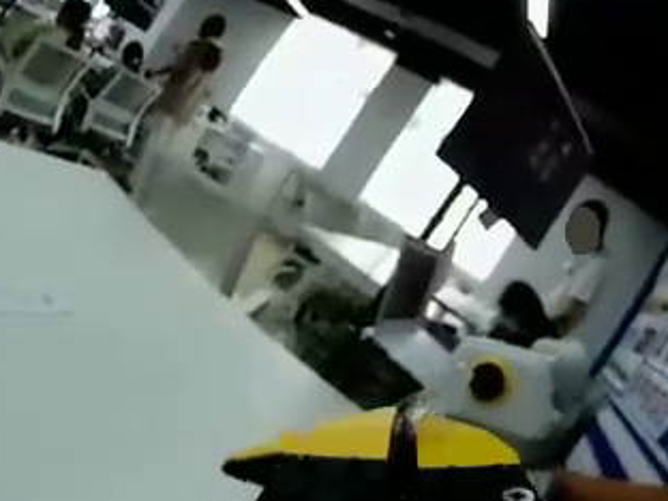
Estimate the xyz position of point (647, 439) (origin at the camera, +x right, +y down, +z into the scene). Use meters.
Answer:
(1.698, 1.140, 1.953)

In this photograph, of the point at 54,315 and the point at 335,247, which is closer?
the point at 54,315

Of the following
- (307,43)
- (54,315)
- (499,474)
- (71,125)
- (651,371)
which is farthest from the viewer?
(307,43)

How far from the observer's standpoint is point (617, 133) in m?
3.169

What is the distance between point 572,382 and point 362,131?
496.2cm

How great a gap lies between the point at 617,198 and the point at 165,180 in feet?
14.161

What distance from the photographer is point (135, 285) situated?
798 mm

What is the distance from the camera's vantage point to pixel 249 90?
546.8 cm

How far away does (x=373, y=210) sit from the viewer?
184.59 inches

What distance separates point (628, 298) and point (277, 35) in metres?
5.175

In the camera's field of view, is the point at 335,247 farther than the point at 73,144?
No

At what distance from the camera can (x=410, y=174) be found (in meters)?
4.773

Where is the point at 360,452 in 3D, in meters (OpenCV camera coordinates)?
(0.004, 0.043, 0.089)

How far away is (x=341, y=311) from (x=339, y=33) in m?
4.021

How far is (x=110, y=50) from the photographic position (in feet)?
10.033

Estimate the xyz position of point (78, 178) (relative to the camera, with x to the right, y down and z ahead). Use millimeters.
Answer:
(-665, -163, 1023)

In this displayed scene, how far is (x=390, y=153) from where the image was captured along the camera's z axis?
4856 mm

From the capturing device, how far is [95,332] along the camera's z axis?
1.966ft

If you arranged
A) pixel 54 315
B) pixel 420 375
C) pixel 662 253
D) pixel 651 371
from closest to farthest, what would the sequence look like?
pixel 54 315
pixel 420 375
pixel 651 371
pixel 662 253

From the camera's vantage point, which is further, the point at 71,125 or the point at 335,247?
the point at 71,125

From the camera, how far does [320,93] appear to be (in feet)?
16.959

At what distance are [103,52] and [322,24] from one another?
3126 mm

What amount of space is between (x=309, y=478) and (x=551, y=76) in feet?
3.334
